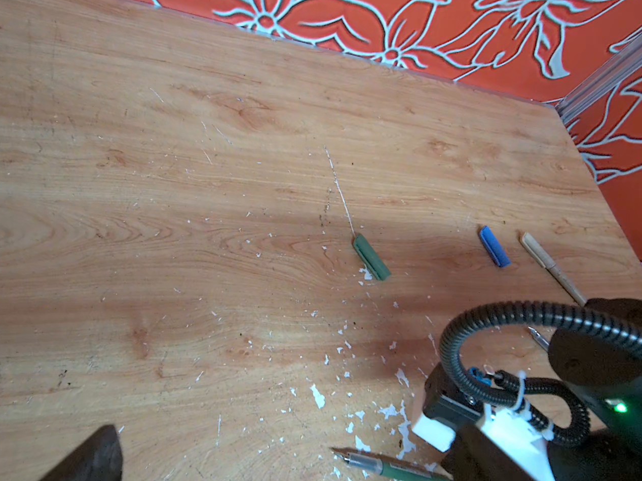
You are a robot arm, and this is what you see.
How far does the TCP still need to travel forward to reach the level of the green pen at pixel (380, 466)? Use centimeters. Round it. Tell me briefly.
Answer:
Approx. 13 centimetres.
How far left/right must the TCP travel to sit in line with the green pen at pixel (380, 466)? Use centimeters. Round it. Tell me briefly.
Answer:
From here, 9 centimetres right.
Determine the vertical component, in the gripper camera image, of the green pen at pixel (380, 466)'s offset from the gripper's pointing line. Use centimeters. Round it. Tell me briefly.
Answer:
Estimate: 21 centimetres down.
